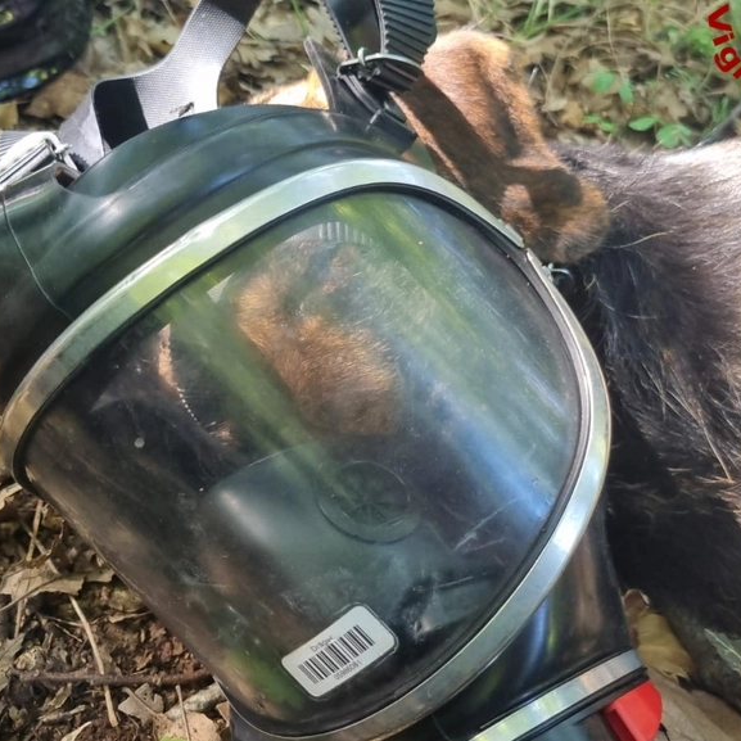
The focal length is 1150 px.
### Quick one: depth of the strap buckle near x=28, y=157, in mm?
Approximately 349 millimetres

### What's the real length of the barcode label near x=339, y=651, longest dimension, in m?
Approximately 0.029 metres

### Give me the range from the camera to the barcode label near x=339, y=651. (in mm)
Approximately 316 millimetres

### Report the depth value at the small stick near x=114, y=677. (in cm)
Approximately 41.7 centimetres

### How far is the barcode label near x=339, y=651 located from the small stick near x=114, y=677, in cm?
Approximately 13.4 centimetres

